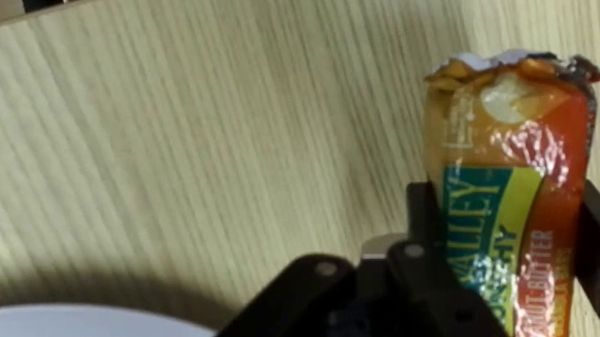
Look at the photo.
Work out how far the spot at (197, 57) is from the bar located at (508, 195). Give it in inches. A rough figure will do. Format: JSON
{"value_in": 5}

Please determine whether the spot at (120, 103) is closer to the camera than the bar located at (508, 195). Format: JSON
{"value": false}

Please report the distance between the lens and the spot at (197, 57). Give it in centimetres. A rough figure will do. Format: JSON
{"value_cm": 22}

